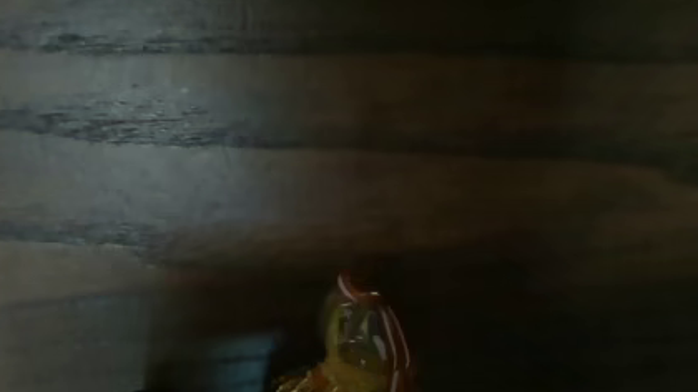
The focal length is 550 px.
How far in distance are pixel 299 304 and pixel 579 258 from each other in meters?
0.047

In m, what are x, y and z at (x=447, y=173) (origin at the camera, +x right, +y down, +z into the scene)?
(0.016, -0.003, 0.085)

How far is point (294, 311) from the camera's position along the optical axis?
91mm

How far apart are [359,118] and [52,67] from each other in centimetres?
4.5

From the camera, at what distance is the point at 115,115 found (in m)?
0.084

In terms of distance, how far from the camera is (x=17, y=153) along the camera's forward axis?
0.085m

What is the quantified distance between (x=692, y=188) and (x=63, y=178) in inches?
3.90

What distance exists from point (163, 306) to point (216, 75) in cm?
3.9

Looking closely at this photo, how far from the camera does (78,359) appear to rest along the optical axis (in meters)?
0.094

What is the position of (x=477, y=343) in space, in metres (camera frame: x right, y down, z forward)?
(0.022, 0.026, 0.092)

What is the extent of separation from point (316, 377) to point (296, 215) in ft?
0.086

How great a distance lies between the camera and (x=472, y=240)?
88mm

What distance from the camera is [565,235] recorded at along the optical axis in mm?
87

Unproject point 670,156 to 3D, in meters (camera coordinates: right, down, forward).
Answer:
(0.051, -0.006, 0.084)

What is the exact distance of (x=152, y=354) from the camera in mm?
94

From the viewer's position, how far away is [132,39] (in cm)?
8.1

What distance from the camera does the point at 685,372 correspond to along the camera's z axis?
93 mm
